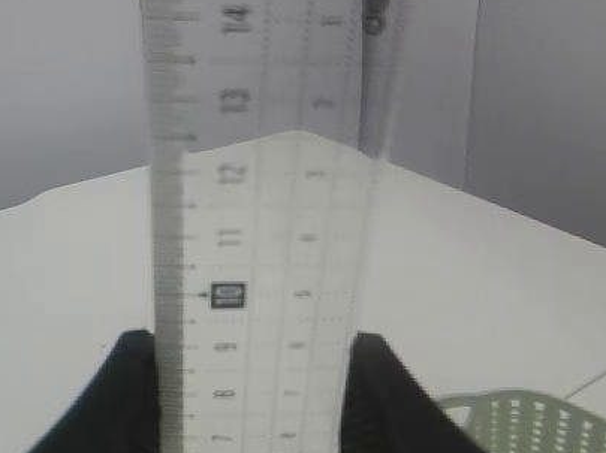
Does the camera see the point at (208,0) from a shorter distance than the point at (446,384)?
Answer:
Yes.
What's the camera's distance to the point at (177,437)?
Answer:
Somewhere near 11.6 centimetres.
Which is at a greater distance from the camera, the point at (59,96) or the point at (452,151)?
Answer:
the point at (452,151)
